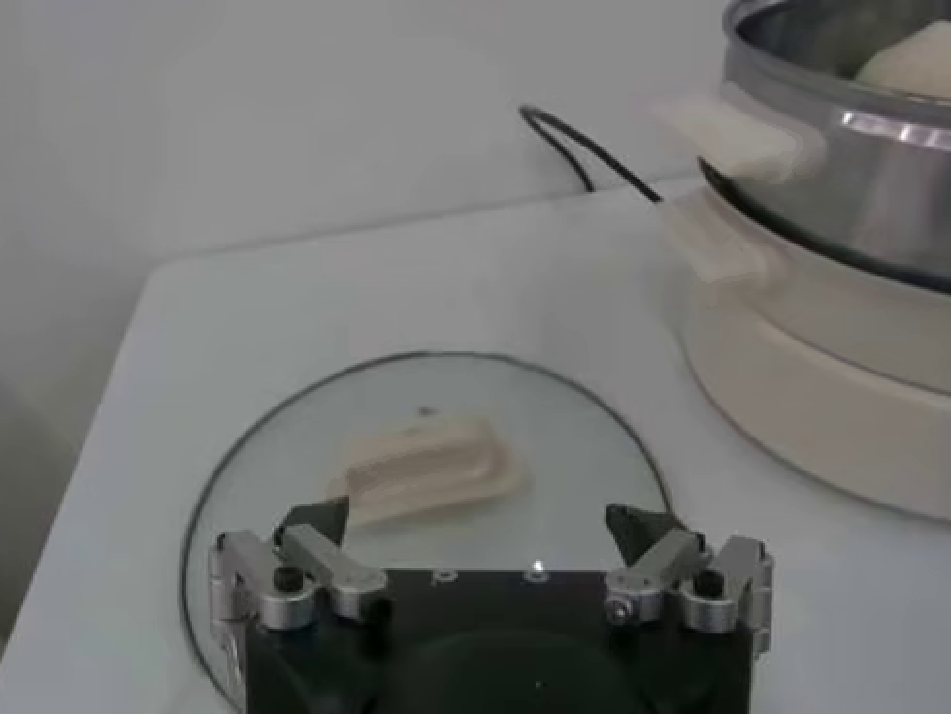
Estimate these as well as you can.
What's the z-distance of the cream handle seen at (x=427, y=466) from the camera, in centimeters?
The z-distance from the camera to the cream handle seen at (x=427, y=466) is 34.4 cm.
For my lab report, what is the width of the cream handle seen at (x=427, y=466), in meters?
The physical width of the cream handle seen at (x=427, y=466) comes out to 0.048 m.
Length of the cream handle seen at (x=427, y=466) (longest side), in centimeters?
The length of the cream handle seen at (x=427, y=466) is about 10.2 cm.
